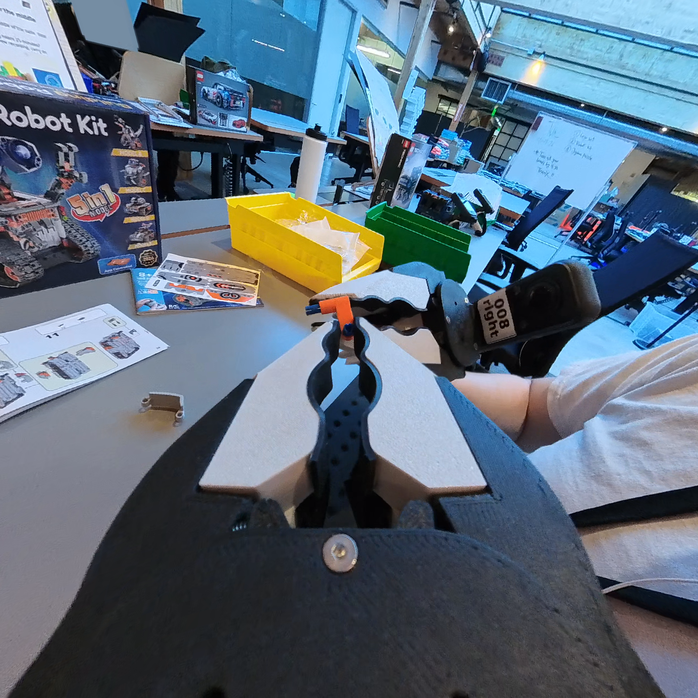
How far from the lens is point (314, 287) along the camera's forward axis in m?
0.598

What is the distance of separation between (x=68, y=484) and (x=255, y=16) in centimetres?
610.3

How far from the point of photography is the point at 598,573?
0.187 m

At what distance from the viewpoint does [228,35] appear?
12.706 ft

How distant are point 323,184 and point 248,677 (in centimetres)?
531.7

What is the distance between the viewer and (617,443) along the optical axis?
0.246 m

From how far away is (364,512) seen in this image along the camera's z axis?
0.282m

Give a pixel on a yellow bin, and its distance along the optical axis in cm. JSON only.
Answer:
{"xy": [264, 234], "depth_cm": 58.6}

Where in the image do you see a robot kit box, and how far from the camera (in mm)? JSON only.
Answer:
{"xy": [71, 196], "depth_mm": 372}

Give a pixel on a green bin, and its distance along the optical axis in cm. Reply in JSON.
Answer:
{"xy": [419, 238], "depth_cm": 72.0}

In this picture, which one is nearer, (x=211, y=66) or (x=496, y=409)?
(x=496, y=409)

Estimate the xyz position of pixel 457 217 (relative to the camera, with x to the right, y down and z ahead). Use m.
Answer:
(0.364, -0.439, 0.979)

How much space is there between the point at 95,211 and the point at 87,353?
8.04 inches

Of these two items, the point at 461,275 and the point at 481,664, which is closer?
the point at 481,664

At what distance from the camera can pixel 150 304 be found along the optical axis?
1.426ft

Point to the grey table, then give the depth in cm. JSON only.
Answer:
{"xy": [113, 491], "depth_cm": 25.5}

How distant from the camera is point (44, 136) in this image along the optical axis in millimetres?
325

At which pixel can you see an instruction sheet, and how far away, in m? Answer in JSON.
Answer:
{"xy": [68, 358], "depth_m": 0.333}

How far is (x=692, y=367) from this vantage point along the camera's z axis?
9.68 inches

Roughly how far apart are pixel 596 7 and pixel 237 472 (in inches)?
275.88

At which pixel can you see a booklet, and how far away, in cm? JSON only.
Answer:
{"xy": [204, 283], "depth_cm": 51.7}

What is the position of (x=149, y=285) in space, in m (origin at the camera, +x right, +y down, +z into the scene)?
(-0.318, -0.101, 0.466)

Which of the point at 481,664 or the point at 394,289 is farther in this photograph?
the point at 394,289
